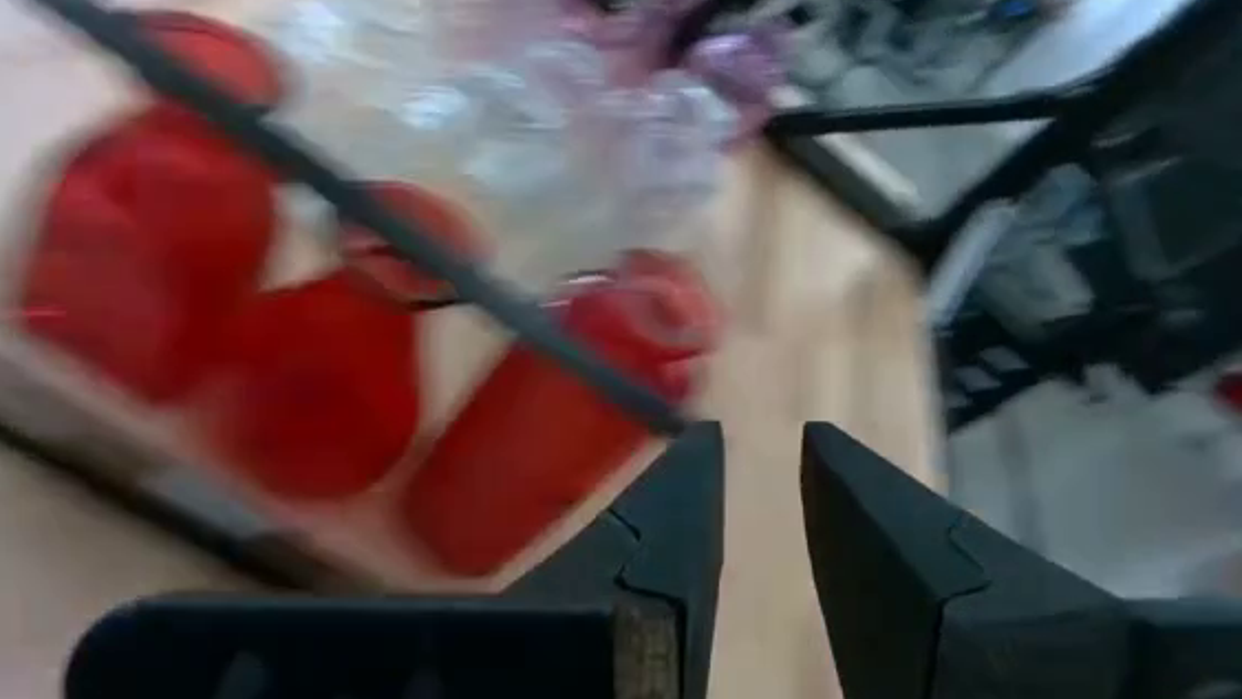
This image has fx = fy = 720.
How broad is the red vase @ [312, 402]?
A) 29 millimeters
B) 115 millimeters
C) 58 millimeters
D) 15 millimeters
C)
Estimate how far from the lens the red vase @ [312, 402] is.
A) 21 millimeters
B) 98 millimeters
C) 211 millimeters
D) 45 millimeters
C)
